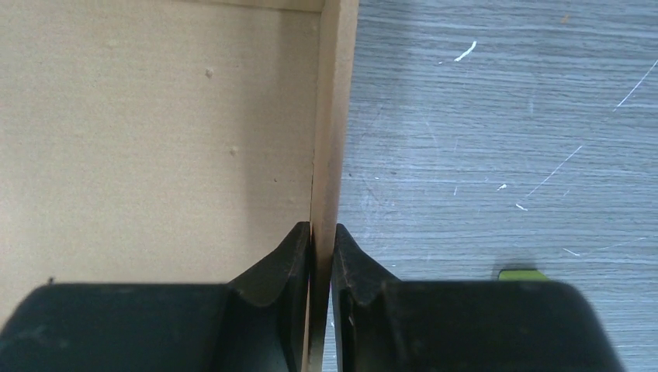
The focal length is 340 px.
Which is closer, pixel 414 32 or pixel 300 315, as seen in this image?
pixel 300 315

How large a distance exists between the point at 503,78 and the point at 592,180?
3.18 inches

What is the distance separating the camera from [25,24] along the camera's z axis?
134mm

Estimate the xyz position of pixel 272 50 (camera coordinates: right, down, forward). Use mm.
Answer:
(-23, -61, 145)

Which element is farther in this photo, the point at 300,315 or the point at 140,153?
the point at 140,153

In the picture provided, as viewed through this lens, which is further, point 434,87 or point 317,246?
point 434,87

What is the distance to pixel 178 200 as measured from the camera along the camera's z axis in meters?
0.164

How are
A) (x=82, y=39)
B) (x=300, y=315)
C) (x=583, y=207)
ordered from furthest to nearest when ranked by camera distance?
(x=583, y=207)
(x=82, y=39)
(x=300, y=315)

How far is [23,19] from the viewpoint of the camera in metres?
0.133

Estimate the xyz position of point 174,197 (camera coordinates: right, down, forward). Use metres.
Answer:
(-0.074, 0.003, 0.164)

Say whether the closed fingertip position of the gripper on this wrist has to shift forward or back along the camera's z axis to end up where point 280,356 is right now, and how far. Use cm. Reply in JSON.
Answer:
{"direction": "back", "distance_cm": 8.8}

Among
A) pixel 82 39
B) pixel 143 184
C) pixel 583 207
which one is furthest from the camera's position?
pixel 583 207

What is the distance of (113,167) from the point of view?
0.515 ft

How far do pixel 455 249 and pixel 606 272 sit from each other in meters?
0.101

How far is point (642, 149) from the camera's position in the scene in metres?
0.179

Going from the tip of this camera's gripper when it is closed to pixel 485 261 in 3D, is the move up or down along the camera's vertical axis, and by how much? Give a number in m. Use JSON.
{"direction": "down", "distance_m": 0.023}

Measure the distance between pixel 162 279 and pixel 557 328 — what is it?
0.608ft

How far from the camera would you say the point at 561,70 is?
161 millimetres

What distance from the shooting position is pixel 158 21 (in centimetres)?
13.7

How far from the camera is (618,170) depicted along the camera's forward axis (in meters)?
0.181

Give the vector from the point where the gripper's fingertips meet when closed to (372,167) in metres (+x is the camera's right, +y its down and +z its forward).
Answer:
(0.027, -0.030, 0.019)

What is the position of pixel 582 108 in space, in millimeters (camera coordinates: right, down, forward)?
(130, -41, 168)

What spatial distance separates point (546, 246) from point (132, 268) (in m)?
0.230

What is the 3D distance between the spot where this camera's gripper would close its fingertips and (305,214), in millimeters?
23

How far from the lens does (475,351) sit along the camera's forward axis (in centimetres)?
3.0

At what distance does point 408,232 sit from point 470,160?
4.9 cm

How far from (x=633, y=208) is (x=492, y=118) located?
10.7cm
